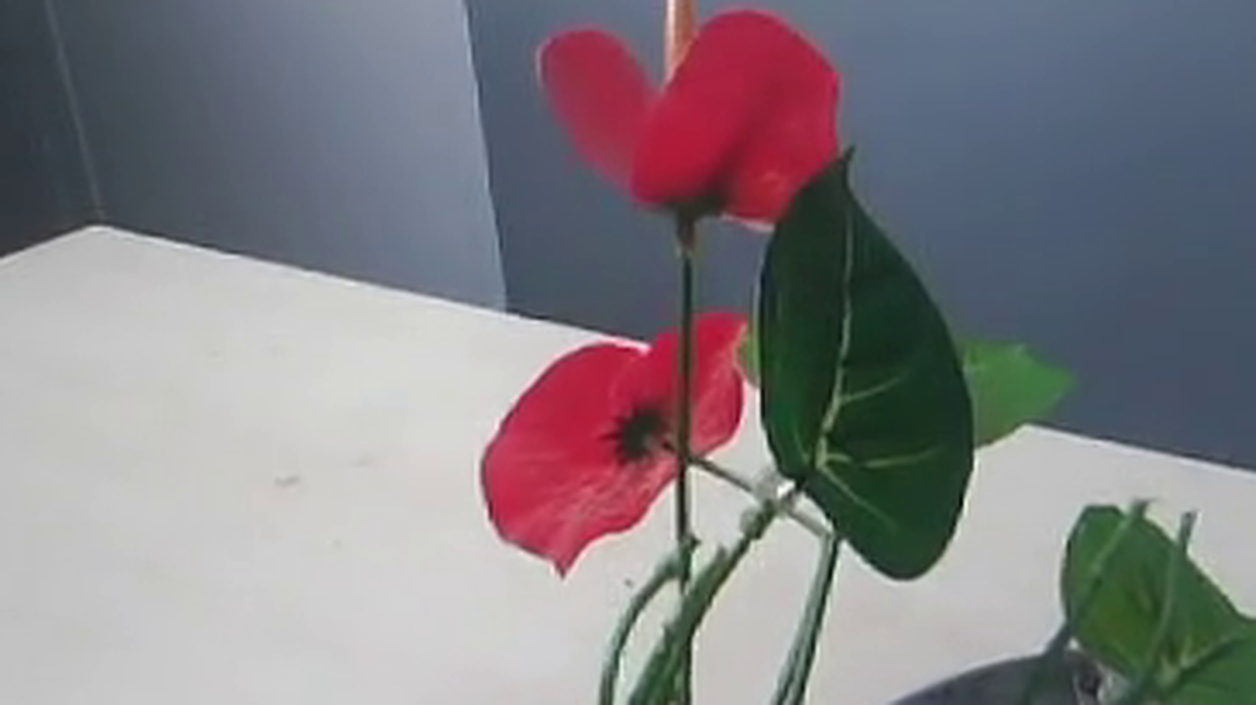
Prompt: Ignore everything else; how wide is the green leaf @ (861, 383)? Use cm. Return JSON.
Response: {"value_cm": 4.0}

Prompt: how big is the green leaf @ (861, 383) lengthwise
Use cm. Return JSON.
Response: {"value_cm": 7.1}

